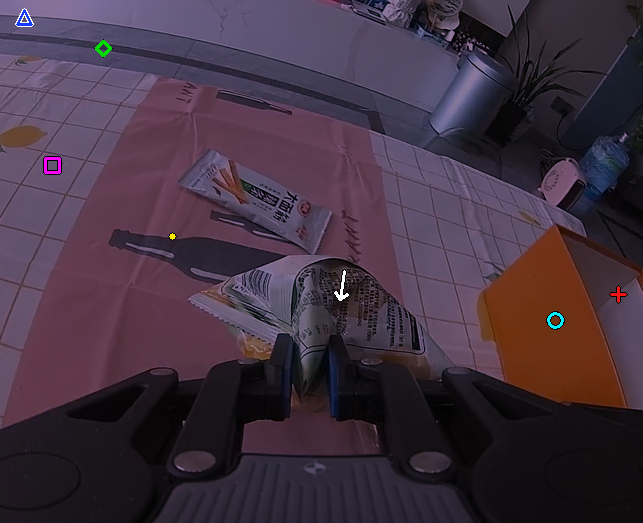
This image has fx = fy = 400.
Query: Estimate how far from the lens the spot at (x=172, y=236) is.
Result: Approximately 31.0 cm.
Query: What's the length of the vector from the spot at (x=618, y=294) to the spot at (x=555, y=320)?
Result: Roughly 22.6 cm.
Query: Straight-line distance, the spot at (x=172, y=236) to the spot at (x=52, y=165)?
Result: It comes to 14.4 cm.
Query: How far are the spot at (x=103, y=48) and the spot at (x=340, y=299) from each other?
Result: Best guess: 150.3 cm.
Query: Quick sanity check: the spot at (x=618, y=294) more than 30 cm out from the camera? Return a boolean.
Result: True
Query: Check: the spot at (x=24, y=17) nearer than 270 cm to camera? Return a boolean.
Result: True
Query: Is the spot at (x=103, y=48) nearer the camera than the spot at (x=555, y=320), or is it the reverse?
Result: The nearer one is the spot at (x=555, y=320).
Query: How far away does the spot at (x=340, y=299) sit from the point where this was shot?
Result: The spot at (x=340, y=299) sits about 15.4 cm away.
